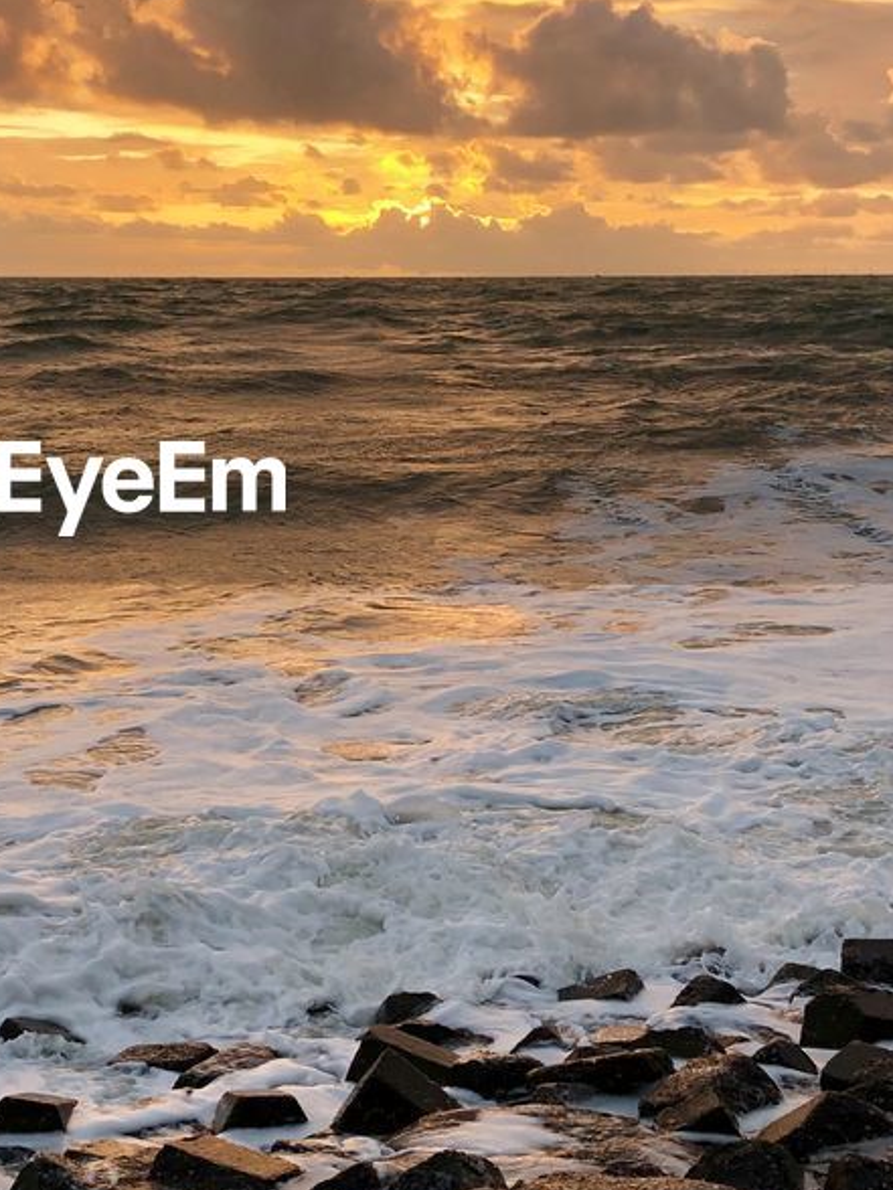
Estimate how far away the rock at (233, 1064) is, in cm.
611.7
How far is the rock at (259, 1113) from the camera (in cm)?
556.2
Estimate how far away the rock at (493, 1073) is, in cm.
580.5
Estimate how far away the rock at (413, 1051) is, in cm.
591.8
